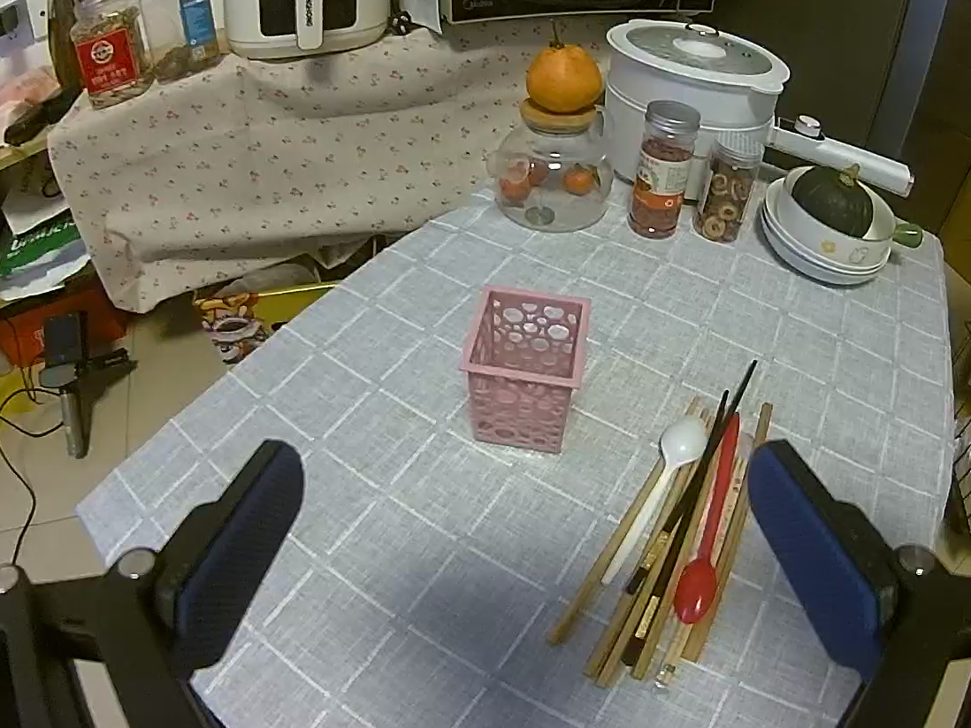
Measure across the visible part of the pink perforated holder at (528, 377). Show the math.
True size ≈ 11.5 cm
Opposite edges: (509, 444), (534, 292)
Apparent size = √((534 − 509)² + (444 − 292)²) = 154 px
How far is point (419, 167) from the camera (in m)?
0.771
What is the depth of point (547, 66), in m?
0.515
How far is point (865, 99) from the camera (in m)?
0.732
